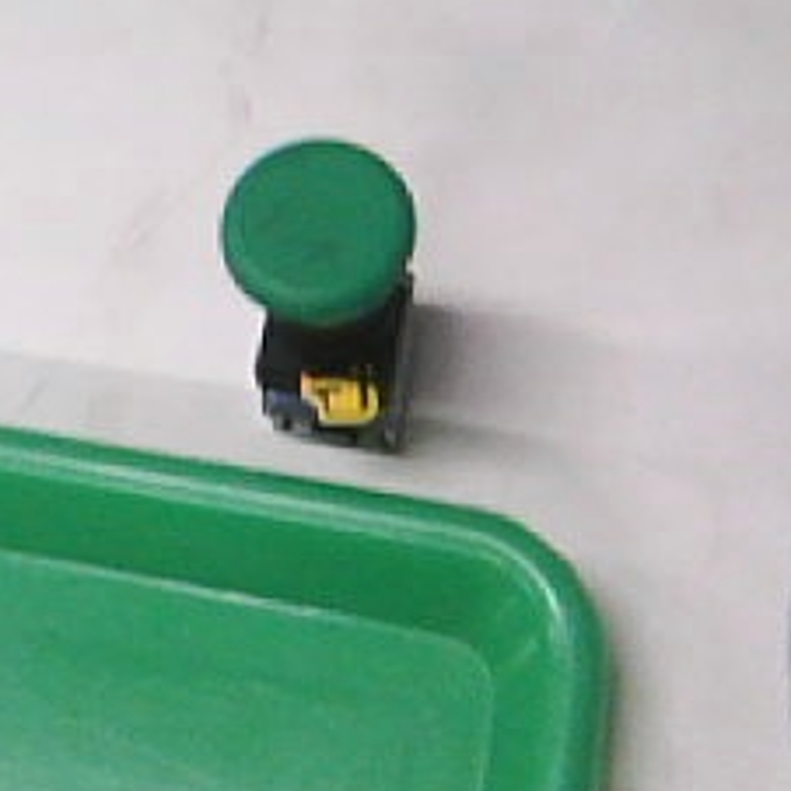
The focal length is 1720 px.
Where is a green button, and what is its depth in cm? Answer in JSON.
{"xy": [320, 222], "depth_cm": 33.1}
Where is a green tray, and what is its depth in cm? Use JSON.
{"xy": [117, 740], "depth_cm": 36.1}
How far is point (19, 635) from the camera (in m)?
0.375
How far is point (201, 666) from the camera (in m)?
0.367
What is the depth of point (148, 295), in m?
0.412
